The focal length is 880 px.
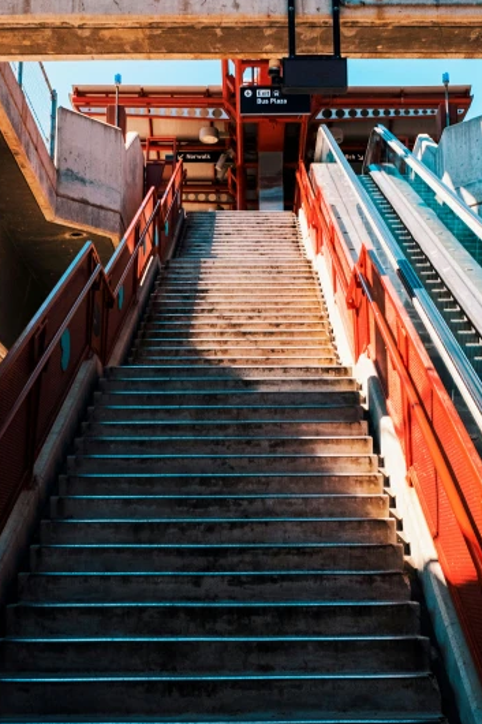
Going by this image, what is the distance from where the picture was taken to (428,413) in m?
4.91

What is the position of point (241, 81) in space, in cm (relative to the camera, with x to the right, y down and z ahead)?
(0, -749, 2315)

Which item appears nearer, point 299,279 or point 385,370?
point 385,370

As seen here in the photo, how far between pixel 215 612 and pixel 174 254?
1015 cm

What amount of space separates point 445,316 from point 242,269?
13.8 ft

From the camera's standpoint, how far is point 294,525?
17.4 feet

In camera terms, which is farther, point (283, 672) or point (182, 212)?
point (182, 212)

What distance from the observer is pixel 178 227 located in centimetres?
1556

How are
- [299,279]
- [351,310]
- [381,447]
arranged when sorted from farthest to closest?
1. [299,279]
2. [351,310]
3. [381,447]

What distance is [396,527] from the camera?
5.38 metres

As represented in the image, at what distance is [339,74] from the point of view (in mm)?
5217

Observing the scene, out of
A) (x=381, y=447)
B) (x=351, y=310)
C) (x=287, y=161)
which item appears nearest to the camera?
(x=381, y=447)

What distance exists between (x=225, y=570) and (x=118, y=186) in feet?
30.7

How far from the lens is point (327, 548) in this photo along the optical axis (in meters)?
5.08

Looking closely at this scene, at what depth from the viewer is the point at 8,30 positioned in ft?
17.2

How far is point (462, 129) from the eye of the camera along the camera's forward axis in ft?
48.3

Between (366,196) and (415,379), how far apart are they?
7.22 m

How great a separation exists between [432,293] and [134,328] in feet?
10.7

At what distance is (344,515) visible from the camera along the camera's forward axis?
219 inches

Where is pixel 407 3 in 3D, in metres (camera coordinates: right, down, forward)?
(1.00, -2.14, 5.16)

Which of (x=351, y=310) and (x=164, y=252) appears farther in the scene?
(x=164, y=252)

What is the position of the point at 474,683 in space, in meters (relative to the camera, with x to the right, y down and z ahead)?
(1.04, 1.43, 3.93)

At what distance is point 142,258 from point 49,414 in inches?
214
